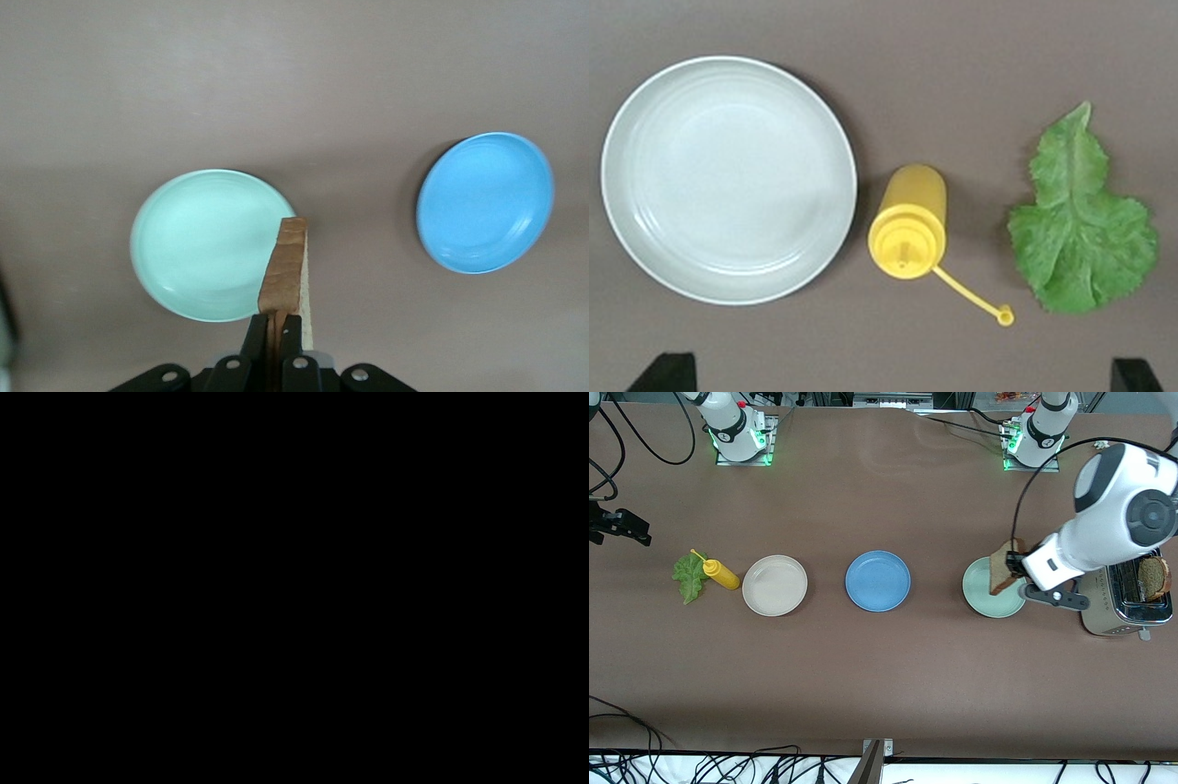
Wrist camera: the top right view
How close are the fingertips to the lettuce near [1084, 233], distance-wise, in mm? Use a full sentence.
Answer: Distance from the claw tips to the lettuce near [1084, 233] is estimated at 421 mm.
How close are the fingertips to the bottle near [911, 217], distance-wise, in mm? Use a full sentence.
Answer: Distance from the claw tips to the bottle near [911, 217] is estimated at 266 mm.
